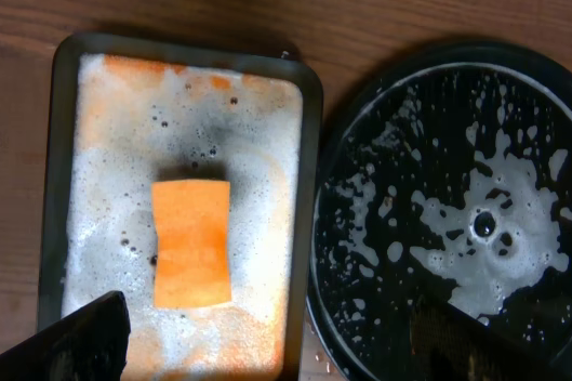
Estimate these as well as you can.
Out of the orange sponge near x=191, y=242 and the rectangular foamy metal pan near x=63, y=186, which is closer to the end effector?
orange sponge
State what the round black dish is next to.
The round black dish is next to the rectangular pan, on its right.
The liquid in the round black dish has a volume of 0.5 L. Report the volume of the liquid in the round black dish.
The liquid in the round black dish has a volume of 0.5 L.
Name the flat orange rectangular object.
An orange sponge or cloth
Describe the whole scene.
A dark-rimmed rectangular pan full of whitish suds, with an orange rectangular piece in it, sits on a brown wooden surface. To its right is a round black dish with patches of foam, partly cut off by the edge of the photo. Dark gripper parts show at the bottom.
